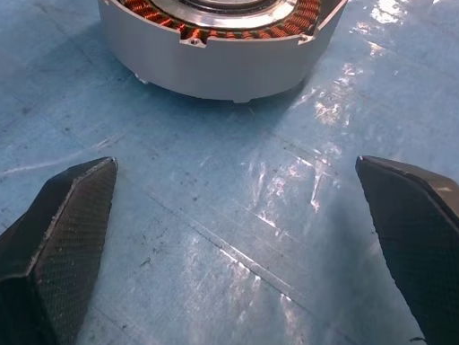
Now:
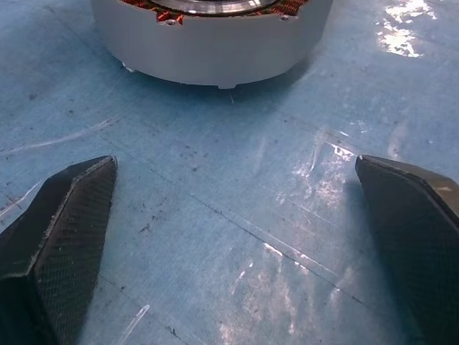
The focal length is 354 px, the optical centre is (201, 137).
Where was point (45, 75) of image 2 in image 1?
[38, 86]
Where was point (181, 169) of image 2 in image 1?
[181, 198]
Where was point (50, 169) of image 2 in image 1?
hidden
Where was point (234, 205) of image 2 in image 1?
[234, 239]
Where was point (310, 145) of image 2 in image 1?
[309, 176]
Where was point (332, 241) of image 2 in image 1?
[327, 279]
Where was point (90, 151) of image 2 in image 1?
hidden
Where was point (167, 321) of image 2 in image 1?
out of view
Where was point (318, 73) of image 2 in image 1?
[318, 96]
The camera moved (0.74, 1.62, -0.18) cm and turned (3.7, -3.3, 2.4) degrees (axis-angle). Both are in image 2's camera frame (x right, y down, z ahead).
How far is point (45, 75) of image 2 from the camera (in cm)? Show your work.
In image 1: (38, 86)
Lens distortion: small
With the camera's turn undone = (38, 86) rotated by (-3.7, 3.3, -2.4) degrees = (62, 116)
Parallax in y = 116 - 75 = 41 px
Pixels from centre = 116 - 137 = -21 px
Depth = (focal length · move down - pixels from centre · move ahead) / parallax = (354 · 1.62 - (-21) · (-0.18)) / 41 = (573.48 - 3.78) / 41 = 569.7 / 41 = 13.9 cm
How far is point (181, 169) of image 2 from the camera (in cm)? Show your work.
In image 1: (181, 198)
Lens distortion: small
With the camera's turn undone = (181, 198) rotated by (-3.7, 3.3, -2.4) degrees = (204, 222)
Parallax in y = 222 - 169 = 53 px
Pixels from centre = 222 - 137 = 85 px
Depth = (focal length · move down - pixels from centre · move ahead) / parallax = (354 · 1.62 - 85 · (-0.18)) / 53 = (573.48 - (-15.3)) / 53 = 588.78 / 53 = 11.1 cm
